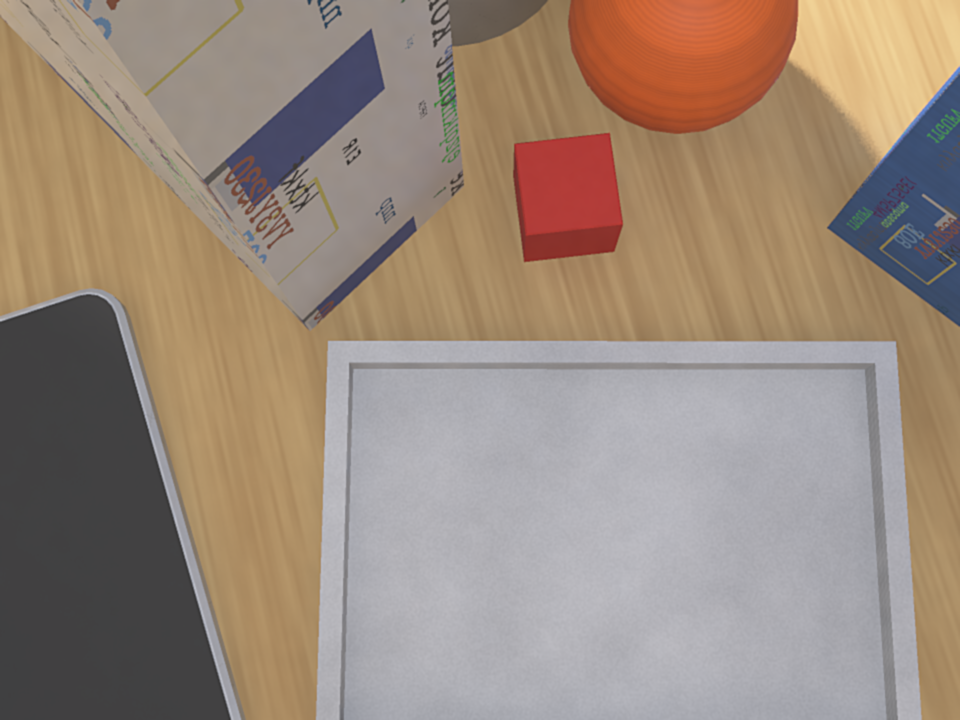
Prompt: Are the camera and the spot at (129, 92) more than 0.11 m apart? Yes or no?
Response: Yes.

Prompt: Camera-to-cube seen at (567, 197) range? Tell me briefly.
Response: That's 0.308 m.

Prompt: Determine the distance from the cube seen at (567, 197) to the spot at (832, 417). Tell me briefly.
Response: roughly 0.093 m

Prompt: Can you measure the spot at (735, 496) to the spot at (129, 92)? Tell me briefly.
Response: Close to 0.191 m.

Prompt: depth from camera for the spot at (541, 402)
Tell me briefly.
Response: 0.320 m from the camera.

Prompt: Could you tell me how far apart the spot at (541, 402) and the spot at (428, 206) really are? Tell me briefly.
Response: roughly 0.062 m

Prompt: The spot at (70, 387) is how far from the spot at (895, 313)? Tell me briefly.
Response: The distance is about 0.226 m.

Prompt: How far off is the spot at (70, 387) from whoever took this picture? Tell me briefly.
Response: It's roughly 0.318 m from the lens.

